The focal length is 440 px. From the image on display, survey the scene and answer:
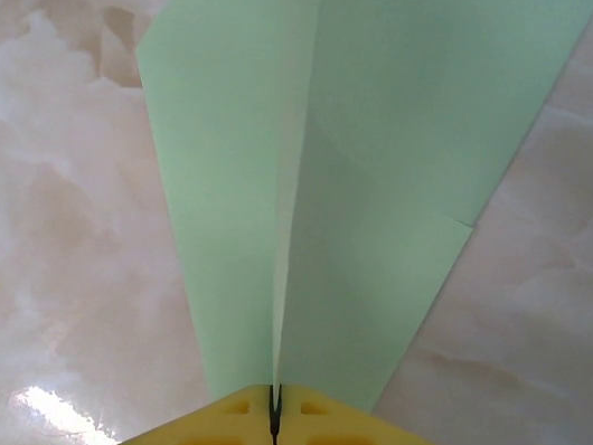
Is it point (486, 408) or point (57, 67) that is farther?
point (57, 67)

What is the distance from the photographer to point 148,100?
117 millimetres

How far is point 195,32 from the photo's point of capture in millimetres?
120

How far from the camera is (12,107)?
119mm

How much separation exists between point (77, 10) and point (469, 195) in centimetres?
11.8

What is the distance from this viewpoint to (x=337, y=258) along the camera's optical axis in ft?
0.350

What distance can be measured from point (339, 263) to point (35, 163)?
3.37 inches

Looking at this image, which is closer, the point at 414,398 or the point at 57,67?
the point at 414,398

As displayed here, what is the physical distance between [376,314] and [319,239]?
0.022m

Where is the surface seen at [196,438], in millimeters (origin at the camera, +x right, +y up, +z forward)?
(-16, -35, 68)

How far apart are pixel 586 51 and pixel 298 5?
7.3 cm

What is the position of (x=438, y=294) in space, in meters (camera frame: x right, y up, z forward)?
(0.033, -0.017, 0.105)

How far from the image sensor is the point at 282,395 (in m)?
0.082

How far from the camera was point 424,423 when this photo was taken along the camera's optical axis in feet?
0.326

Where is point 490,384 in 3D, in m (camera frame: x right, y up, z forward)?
(0.044, -0.037, 0.100)

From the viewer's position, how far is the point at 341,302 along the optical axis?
0.105 meters

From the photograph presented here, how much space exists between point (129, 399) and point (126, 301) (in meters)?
0.024

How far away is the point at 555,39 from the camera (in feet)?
0.373

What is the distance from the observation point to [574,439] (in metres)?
0.097

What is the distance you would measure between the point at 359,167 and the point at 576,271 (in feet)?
0.183
